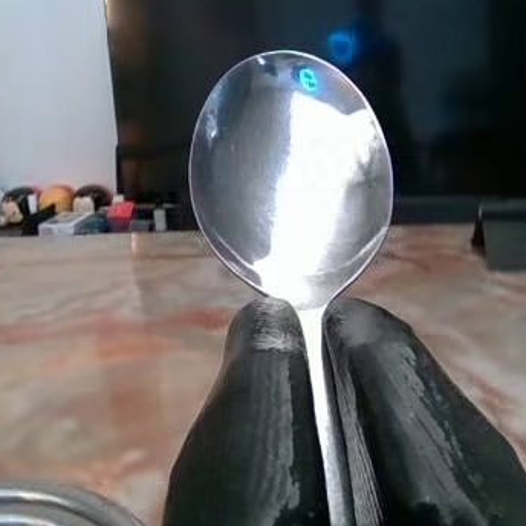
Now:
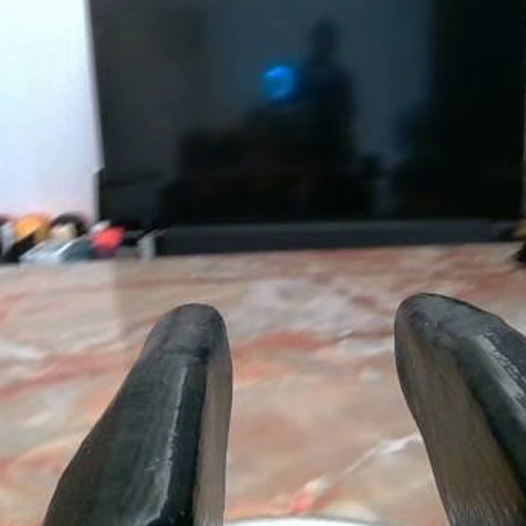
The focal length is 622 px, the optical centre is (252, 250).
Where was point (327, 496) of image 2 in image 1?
[137, 463]
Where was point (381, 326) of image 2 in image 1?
hidden
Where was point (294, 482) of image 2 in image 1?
[112, 451]
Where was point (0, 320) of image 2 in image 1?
out of view
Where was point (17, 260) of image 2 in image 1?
[36, 230]
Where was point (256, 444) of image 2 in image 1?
[108, 414]
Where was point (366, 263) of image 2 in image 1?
hidden
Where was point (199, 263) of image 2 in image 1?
[169, 239]
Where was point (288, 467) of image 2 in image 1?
[121, 437]
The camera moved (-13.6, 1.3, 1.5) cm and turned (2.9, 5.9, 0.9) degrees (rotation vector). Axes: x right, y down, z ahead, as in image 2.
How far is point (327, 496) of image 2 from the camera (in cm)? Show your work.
Same point in image 1: (137, 463)
Lens distortion: small
Corrected for the turn = (137, 463) rotated by (-2.9, -5.9, -0.9) degrees = (70, 507)
Shift in x = 70 - 327 = -257 px
Pixels from centre = 70 - 252 = -182 px
Depth = (focal length · move right - pixels from centre · move ahead) / shift = (622 · (-13.6) - (-182) · 1.5) / (-257) = (-8459.2 - (-273)) / (-257) = -8186.2 / (-257) = 31.9 cm
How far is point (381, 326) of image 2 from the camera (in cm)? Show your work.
Same point in image 1: hidden, so can't triangulate
Depth ≈ 56.2 cm
